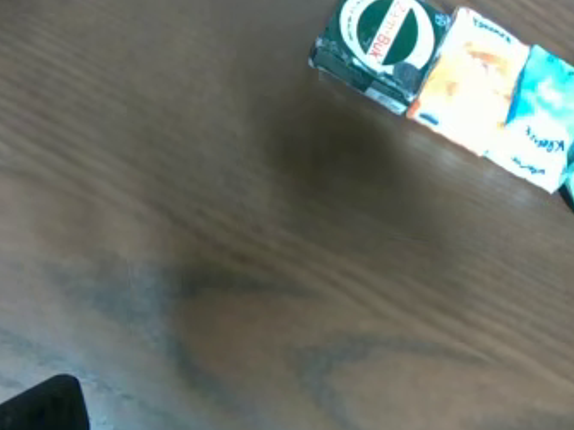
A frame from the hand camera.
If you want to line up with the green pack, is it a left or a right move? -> Right
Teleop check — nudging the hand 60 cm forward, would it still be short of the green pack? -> No
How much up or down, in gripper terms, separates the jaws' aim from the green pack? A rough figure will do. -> 2 cm up
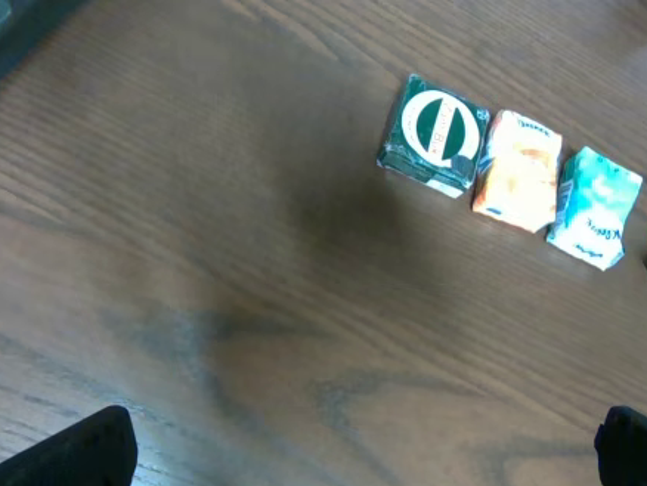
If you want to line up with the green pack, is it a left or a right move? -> Right
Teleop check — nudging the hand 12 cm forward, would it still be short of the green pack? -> Yes
